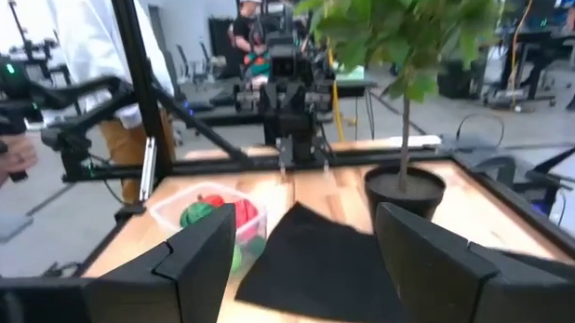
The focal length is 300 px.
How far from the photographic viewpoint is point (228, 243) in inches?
3.60

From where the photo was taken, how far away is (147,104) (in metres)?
0.705

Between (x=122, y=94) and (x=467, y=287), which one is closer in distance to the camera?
(x=467, y=287)

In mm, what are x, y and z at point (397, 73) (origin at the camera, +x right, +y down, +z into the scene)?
(134, -107, 366)

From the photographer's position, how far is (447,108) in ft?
12.928

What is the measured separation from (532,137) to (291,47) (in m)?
3.253

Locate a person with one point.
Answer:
(98, 49)

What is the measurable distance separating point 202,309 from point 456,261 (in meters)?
0.060

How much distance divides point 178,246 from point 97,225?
8.002 ft

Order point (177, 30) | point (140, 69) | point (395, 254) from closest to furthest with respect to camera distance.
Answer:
point (395, 254), point (140, 69), point (177, 30)

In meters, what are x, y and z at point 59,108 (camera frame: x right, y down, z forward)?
(-0.515, -0.119, 0.662)

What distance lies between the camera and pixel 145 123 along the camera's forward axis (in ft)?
2.369

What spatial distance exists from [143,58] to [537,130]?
144.06 inches

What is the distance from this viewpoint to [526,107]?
3689 mm

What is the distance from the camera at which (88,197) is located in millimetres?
2463

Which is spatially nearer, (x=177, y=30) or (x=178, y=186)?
(x=178, y=186)

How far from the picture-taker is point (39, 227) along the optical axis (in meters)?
2.089

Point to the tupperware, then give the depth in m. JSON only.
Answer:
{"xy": [251, 230], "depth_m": 0.424}

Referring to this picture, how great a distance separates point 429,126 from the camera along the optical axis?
334.2 cm
